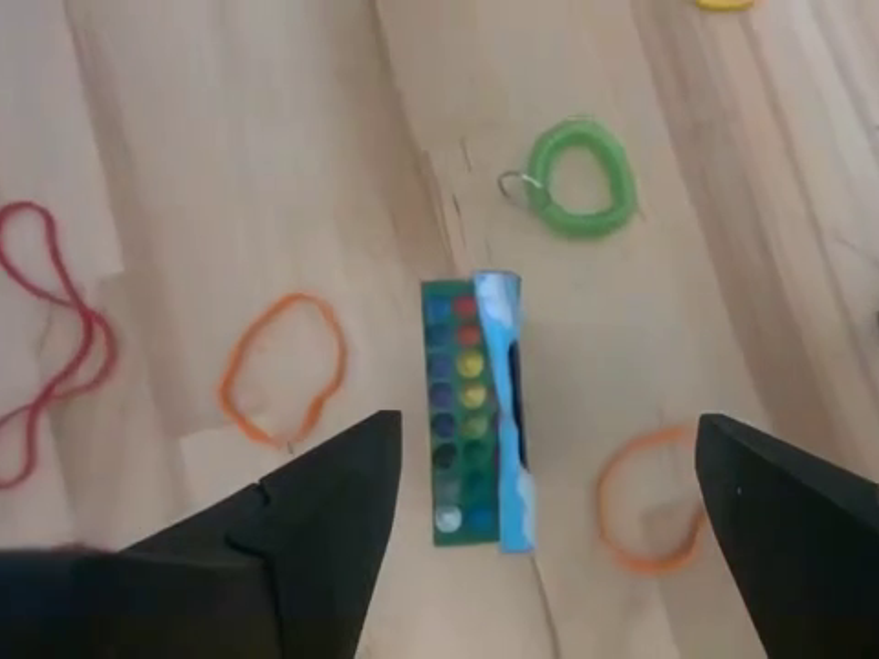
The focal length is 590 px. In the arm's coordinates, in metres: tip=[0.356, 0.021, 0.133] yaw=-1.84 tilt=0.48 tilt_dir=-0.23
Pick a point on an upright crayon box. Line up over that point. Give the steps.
Upright crayon box: pixel (471, 412)
Going straight down, the gripper lands at: (535, 418)
Error right in the image ~ -0.020 m
Error up in the image ~ 0.004 m
Image right, in the arm's axes = (cos(yaw), sin(yaw)) = (cos(-1.84), sin(-1.84)) = (-0.266, -0.964)
Image up, in the arm's axes = (-sin(yaw), cos(yaw)) = (0.964, -0.266)
Move = error right * image right + error up * image up = -0.020 * (-0.266, -0.964) + 0.004 * (0.964, -0.266) = (0.009, 0.018) m
Target = tip + move = (0.356, 0.021) + (0.009, 0.018) = (0.365, 0.039) m
Length of the move = sqrt(0.009**2 + 0.018**2) = 0.02012 m
Lined up before the move (within 0.02 m)? 0.02012 >= 0.02, so no
